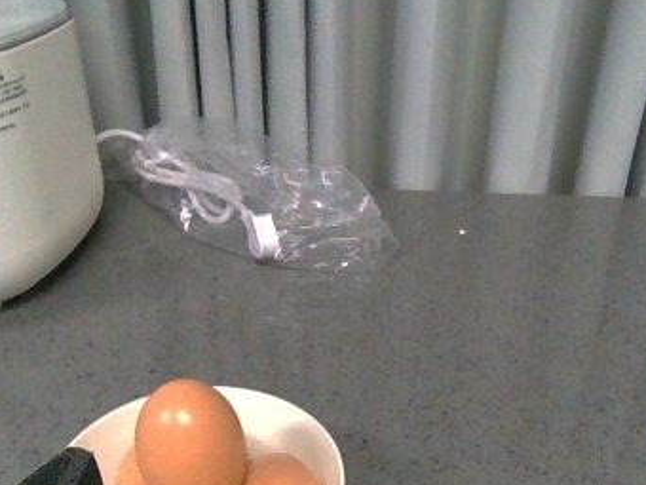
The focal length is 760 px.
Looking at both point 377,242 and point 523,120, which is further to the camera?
point 523,120

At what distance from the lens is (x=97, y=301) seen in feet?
1.70

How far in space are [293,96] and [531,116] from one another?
0.21 metres

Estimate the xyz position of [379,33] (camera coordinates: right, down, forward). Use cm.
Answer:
(4.9, -18.0, 67.2)

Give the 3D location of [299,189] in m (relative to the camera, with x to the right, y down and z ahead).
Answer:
(-0.018, -0.040, 0.590)

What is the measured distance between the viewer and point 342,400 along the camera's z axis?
42.2cm

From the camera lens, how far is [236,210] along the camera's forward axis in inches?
23.68

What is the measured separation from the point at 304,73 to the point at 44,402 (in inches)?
14.46

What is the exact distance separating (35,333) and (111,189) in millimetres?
238

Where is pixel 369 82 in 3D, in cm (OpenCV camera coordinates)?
(4.2, -14.2, 69.1)

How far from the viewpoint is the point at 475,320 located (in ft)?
1.64

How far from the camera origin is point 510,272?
56.4 centimetres

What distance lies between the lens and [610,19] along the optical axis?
646mm

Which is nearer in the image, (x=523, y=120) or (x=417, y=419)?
(x=417, y=419)

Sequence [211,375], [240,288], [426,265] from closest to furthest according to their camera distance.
[211,375] < [240,288] < [426,265]

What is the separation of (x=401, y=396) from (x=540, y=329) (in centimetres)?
12.2

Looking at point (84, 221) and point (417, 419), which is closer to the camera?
point (417, 419)

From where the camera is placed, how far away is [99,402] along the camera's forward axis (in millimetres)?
419

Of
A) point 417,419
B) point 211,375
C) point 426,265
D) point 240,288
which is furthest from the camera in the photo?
point 426,265

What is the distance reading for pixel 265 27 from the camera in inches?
25.74

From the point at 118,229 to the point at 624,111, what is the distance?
0.45m

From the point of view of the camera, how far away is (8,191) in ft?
1.51

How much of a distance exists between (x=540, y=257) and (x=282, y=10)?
290 mm
